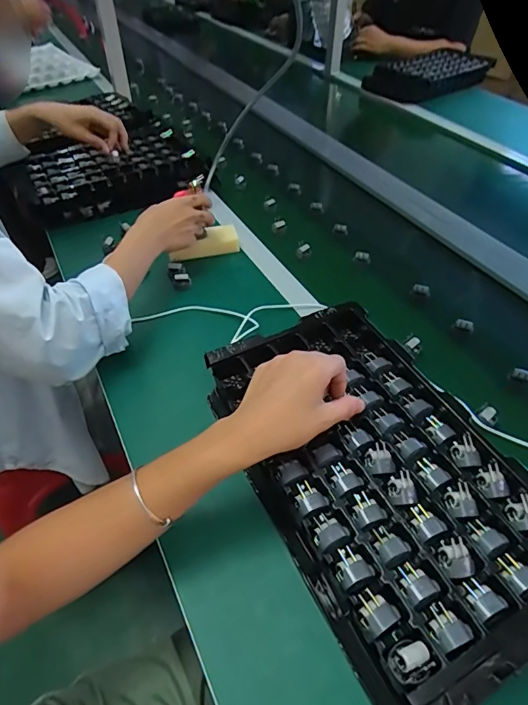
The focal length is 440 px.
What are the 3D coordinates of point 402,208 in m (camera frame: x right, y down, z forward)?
(0.482, -0.498, 1.533)

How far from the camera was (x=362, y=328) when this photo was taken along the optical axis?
51.6 cm

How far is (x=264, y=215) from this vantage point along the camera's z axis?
2.723 feet

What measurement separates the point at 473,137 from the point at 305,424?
1.35m

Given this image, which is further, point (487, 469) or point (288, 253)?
point (288, 253)

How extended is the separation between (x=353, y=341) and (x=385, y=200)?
121.5 cm

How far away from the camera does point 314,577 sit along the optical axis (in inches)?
15.96

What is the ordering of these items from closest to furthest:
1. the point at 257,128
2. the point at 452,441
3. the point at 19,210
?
1. the point at 452,441
2. the point at 19,210
3. the point at 257,128

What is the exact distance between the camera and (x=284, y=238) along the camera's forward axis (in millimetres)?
805

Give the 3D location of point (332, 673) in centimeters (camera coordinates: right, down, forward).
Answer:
(5.7, 26.5, 36.5)

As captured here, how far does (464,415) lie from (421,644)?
205mm

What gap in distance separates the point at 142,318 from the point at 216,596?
0.39 m

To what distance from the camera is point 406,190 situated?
151.1 cm

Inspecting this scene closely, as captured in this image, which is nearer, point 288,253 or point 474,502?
point 474,502

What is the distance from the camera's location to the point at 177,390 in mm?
654

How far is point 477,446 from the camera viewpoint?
16.25 inches

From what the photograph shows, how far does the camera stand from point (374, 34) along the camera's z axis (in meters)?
1.39

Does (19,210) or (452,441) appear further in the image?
(19,210)

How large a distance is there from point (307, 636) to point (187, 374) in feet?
1.22

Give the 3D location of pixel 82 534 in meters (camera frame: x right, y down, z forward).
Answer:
(-0.147, 0.147, 0.357)

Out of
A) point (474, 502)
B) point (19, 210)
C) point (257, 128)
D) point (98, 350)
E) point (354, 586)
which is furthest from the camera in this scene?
point (257, 128)

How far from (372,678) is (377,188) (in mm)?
1496

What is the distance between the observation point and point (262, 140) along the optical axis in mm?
1320
